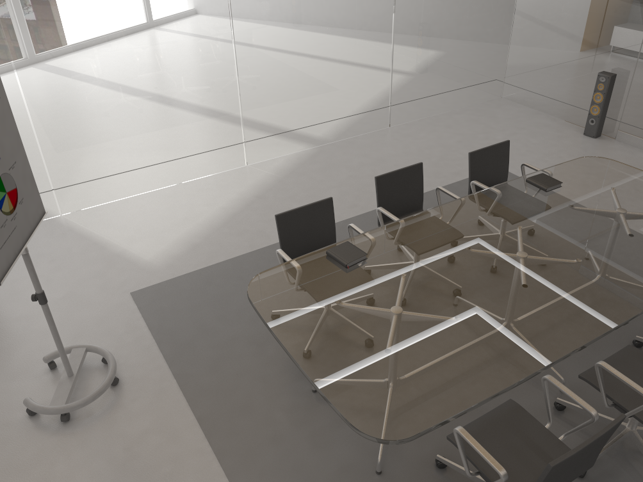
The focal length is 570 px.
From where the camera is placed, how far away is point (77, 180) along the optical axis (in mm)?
5149

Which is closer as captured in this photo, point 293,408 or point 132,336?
point 293,408

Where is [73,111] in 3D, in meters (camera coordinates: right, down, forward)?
(-2.12, -1.11, 4.87)

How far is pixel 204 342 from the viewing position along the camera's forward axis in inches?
148

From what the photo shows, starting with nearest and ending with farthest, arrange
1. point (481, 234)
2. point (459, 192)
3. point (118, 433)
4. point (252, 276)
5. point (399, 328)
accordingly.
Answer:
point (399, 328) → point (118, 433) → point (481, 234) → point (252, 276) → point (459, 192)

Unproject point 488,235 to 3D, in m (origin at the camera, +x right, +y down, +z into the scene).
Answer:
(1.01, -0.03, 3.43)

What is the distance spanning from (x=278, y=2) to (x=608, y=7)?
11.4ft

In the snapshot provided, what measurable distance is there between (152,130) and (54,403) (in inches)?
113

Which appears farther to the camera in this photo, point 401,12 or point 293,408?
point 401,12

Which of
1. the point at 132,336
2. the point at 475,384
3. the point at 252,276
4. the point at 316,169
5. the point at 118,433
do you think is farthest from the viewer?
the point at 316,169

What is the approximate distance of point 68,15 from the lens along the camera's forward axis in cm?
452

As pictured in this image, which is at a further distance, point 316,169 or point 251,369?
point 316,169

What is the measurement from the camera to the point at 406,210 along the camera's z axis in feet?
13.8

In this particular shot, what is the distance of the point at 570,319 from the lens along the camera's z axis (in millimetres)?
2782

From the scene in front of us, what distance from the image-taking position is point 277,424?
318cm

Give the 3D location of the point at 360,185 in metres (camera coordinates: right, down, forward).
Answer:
(0.39, -0.55, 5.58)

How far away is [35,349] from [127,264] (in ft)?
3.33

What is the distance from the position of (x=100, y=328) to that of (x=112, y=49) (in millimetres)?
2404

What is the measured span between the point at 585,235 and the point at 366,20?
142 inches

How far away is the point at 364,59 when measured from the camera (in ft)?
20.3

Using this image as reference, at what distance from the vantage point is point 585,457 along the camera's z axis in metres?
2.24

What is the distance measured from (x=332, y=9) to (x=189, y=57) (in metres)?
1.56

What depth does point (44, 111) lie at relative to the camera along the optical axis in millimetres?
4746
